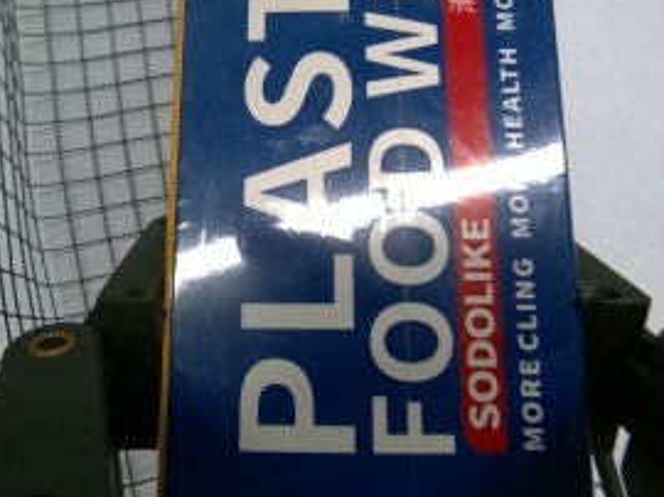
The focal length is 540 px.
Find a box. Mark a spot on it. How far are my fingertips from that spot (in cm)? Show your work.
Where the fingertips would meet: pixel (338, 248), depth ~ 11.2 cm
Box: pixel (375, 412), depth ~ 7.3 cm
Ahead = object depth - fingertip depth = 7.3 - 11.2 = -3.9 cm
Right of the fingertips ~ 0.2 cm
Down from the fingertips ~ 2.2 cm
Total distance = sqrt(ahead**2 + right**2 + down**2) = sqrt((-3.9)**2 + 0.2**2 + 2.2**2) = 4.5 cm
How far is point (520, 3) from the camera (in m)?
0.083
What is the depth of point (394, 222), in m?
0.078
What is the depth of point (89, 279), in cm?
21.9
